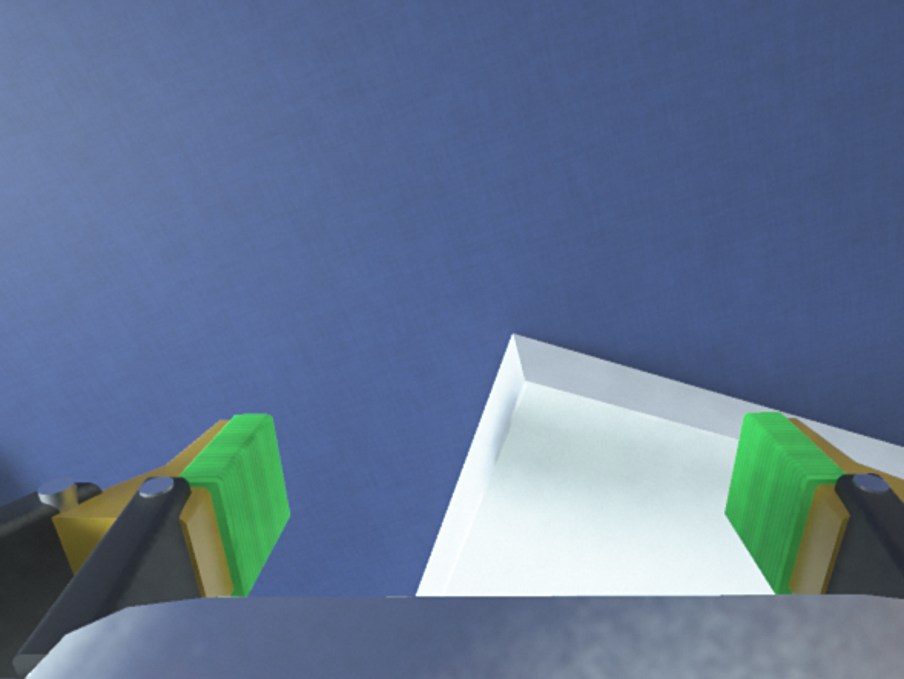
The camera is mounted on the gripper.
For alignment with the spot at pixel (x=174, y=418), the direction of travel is left.
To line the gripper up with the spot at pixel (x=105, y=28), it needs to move 10 centimetres left.
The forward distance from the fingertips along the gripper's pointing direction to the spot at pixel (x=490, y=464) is 3 centimetres.
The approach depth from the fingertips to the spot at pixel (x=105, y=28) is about 6 centimetres.
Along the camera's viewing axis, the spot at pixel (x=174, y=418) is 18 centimetres out.
